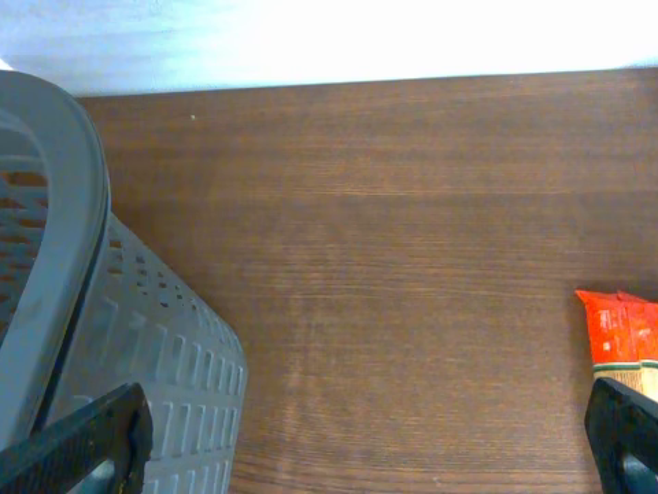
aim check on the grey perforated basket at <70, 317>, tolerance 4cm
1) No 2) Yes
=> 1) No
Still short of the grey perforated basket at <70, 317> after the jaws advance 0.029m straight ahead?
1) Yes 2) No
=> 1) Yes
